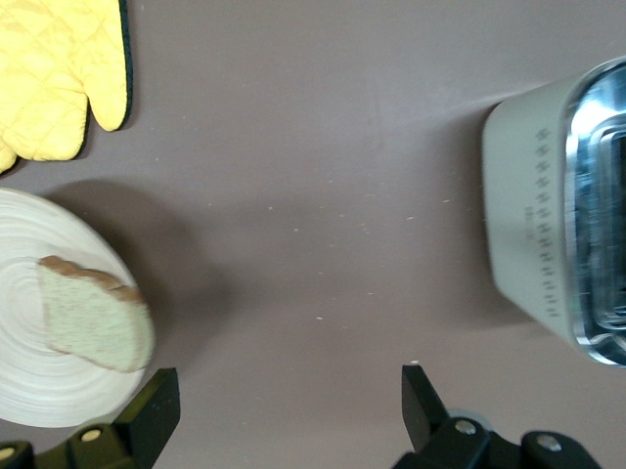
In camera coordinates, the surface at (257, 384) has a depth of 20 inches.
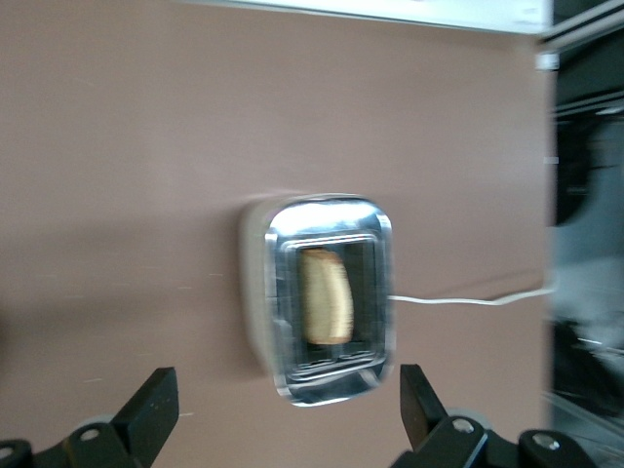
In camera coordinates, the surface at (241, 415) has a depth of 23 inches.
